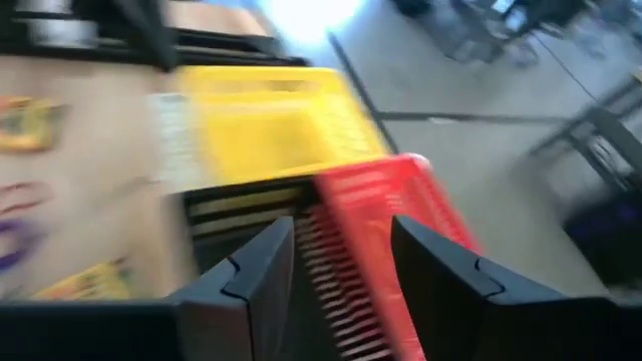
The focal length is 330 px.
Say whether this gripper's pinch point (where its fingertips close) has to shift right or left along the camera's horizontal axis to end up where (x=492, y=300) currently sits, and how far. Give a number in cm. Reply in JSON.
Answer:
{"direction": "right", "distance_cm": 2.1}

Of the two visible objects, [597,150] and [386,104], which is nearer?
[386,104]

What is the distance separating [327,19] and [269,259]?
2.701m

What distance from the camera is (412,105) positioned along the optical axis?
2.277 meters

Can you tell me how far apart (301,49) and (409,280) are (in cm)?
224.1

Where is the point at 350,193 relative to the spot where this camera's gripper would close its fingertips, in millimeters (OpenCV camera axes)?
(14, -7, 145)

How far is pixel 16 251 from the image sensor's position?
0.306 metres

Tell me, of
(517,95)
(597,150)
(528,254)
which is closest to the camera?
(528,254)

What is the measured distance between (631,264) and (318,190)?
269.9cm

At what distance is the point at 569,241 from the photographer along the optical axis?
2210 mm

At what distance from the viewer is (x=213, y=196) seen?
0.711ft

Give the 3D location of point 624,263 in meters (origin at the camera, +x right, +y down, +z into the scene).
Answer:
(1.946, 0.538, 2.055)

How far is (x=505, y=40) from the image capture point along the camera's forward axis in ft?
9.613

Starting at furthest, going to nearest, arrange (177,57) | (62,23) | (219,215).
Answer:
(62,23) > (177,57) > (219,215)

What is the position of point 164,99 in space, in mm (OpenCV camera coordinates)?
(-142, -72, 298)

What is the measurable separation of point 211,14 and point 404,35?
8.451ft

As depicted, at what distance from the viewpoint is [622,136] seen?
83.83 inches

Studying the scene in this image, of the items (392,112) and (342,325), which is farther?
(392,112)

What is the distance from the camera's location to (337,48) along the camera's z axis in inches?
91.12

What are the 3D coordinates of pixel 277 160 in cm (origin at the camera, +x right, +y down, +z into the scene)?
(-3.8, -1.7, 30.6)

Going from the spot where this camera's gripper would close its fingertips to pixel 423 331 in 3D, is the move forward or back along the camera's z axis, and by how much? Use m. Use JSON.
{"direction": "back", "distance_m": 0.025}

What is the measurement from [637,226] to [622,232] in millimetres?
84

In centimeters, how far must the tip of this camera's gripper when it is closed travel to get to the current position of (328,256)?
14.7

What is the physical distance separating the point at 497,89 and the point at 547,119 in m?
0.603

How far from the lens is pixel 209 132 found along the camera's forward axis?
0.292 metres

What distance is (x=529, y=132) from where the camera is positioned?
2769 millimetres

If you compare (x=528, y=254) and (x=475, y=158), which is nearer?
(x=528, y=254)
